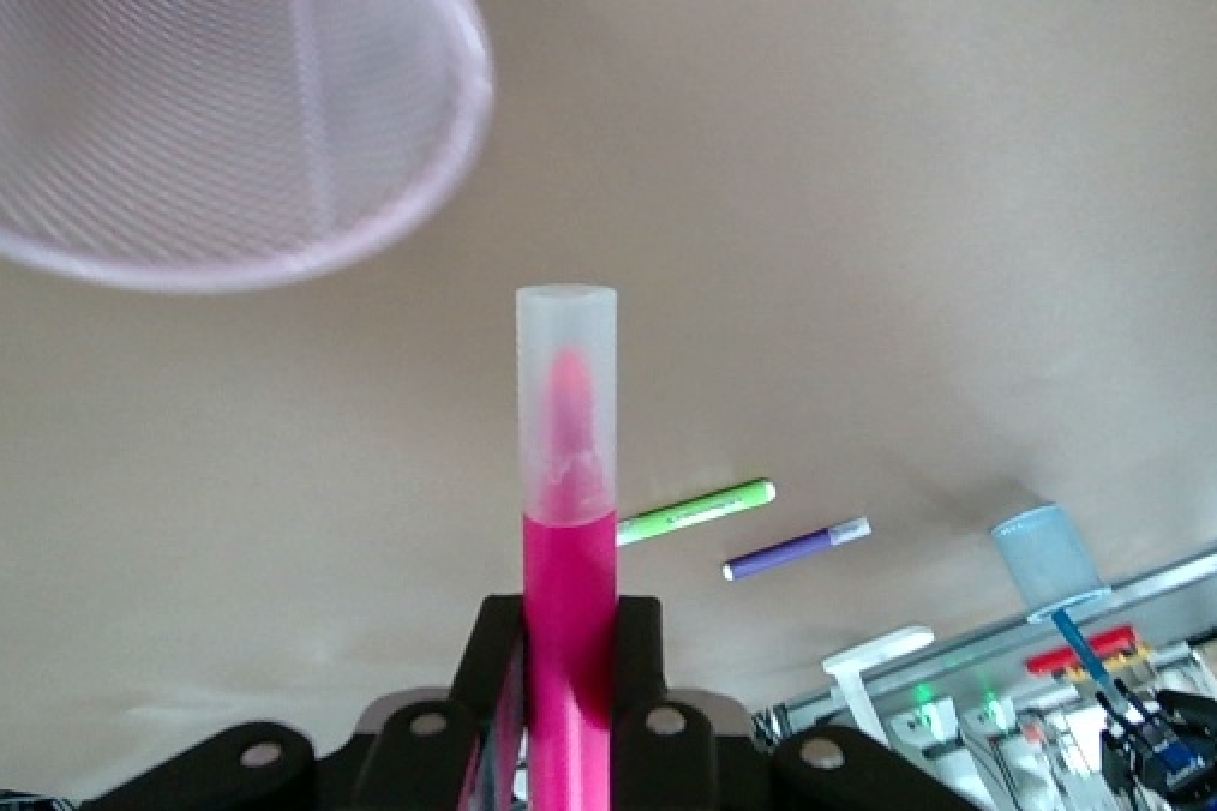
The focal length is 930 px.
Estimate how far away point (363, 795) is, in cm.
9.9
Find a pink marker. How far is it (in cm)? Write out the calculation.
Position in the image: (562, 317)
Opposite edges: (526, 574), (615, 574)
Size in pixels = 615 - 526 = 89 px
True size ~ 1.4 cm
Distance = focal length * true size / size in pixels = 930 * 1.4 / 89 = 14.6 cm
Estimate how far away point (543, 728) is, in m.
0.146
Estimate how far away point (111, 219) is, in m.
0.167
